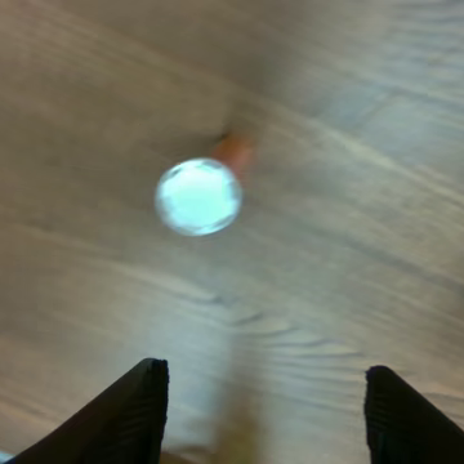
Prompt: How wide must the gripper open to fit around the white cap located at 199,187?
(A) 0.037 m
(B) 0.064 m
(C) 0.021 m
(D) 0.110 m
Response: (A)

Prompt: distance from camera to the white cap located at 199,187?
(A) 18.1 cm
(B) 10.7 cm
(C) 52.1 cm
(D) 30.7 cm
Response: (A)

